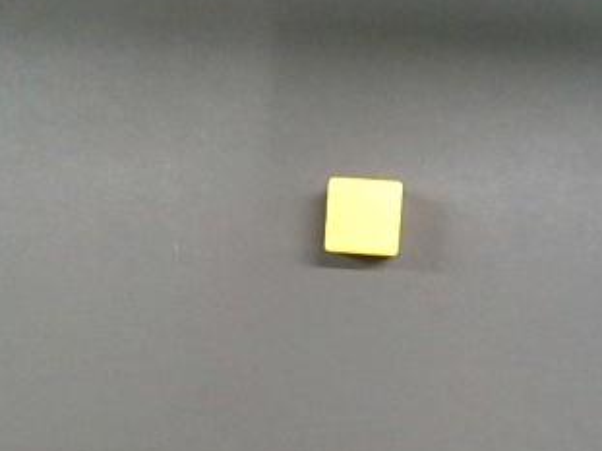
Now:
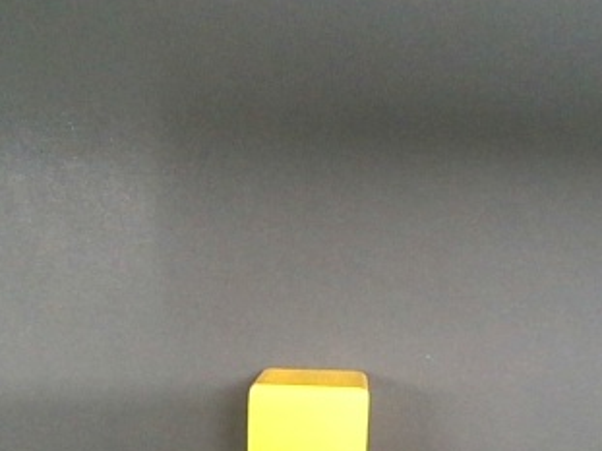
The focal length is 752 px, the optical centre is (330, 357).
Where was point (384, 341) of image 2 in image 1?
[411, 169]
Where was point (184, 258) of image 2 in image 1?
[284, 112]
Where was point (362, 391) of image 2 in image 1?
[398, 184]
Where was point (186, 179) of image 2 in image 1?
[287, 60]
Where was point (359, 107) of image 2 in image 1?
[400, 15]
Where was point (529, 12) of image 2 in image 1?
out of view
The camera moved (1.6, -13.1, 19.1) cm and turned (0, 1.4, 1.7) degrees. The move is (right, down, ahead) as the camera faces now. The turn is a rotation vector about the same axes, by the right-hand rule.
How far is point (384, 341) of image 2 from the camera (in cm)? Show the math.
In image 1: (411, 169)
Lens distortion: small
Without the rotation = (411, 169) rotated by (0, -1.4, -1.7) degrees = (387, 167)
Disparity in y = 167 - 341 = -174 px
Pixels from centre = 167 - 357 = -190 px
Depth = (focal length · move down - pixels from centre · move ahead) / disparity = (752 · (-13.1) - (-190) · 19.1) / (-174) = (-9851.2 - (-3629)) / (-174) = -6222.2 / (-174) = 35.8 cm
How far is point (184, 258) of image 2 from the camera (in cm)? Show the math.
In image 1: (284, 112)
Lens distortion: small
Without the rotation = (284, 112) rotated by (0, -1.4, -1.7) degrees = (258, 113)
Disparity in y = 113 - 258 = -145 px
Pixels from centre = 113 - 357 = -244 px
Depth = (focal length · move down - pixels from centre · move ahead) / disparity = (752 · (-13.1) - (-244) · 19.1) / (-145) = (-9851.2 - (-4660.4)) / (-145) = -5190.8 / (-145) = 35.8 cm
